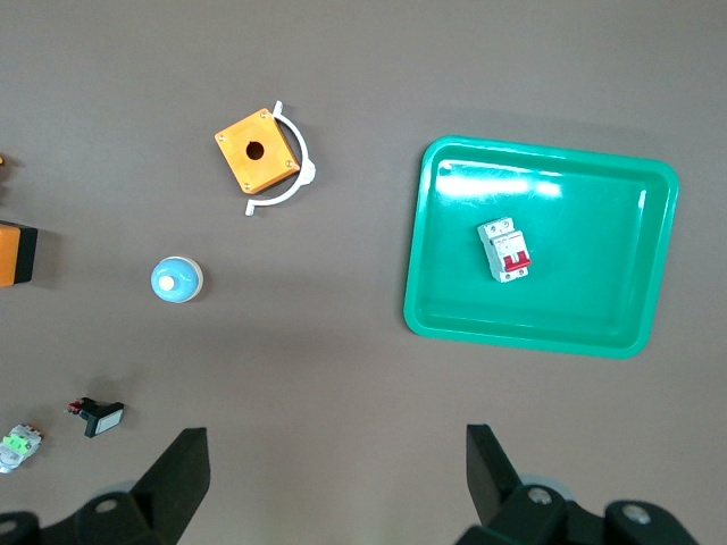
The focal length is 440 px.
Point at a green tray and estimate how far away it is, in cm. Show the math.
Location: (592, 212)
Opposite edges: (414, 233), (664, 263)
Apparent size = sqrt((664 - 414)^2 + (263 - 233)^2) = 252 px
True size ≈ 32.7 cm
Depth = focal length * true size / apparent size = 440 * 32.7 / 252 = 57.1 cm
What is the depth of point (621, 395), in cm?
62.4
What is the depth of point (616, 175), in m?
0.573
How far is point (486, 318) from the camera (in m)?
0.610
